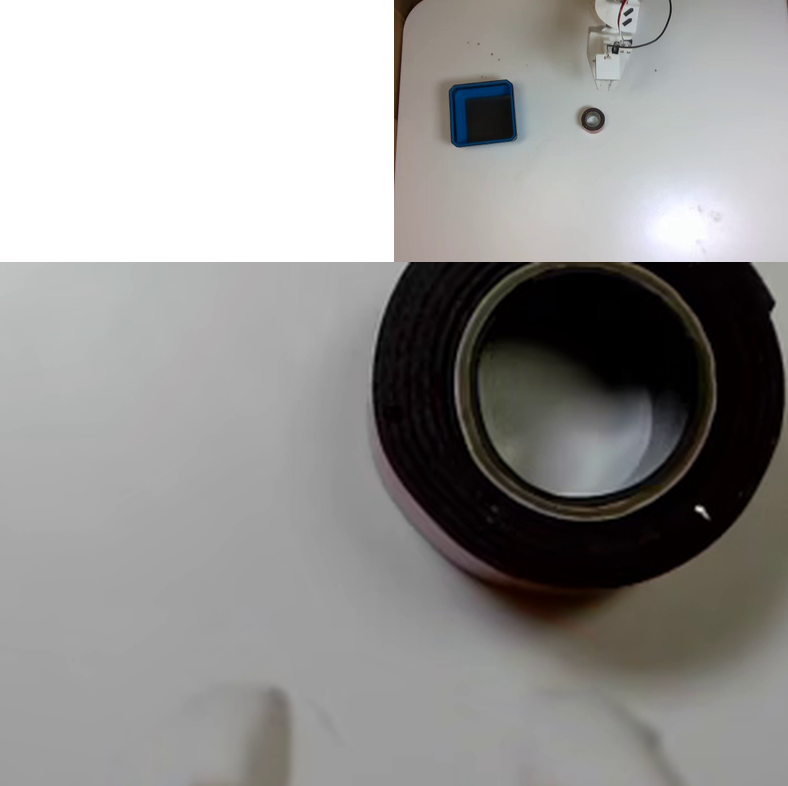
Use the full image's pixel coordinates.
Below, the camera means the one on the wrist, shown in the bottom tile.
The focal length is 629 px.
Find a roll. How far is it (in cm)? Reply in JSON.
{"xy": [422, 404], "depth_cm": 15.2}
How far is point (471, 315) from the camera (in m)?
0.15
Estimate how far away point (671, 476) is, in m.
0.15
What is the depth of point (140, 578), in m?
0.17
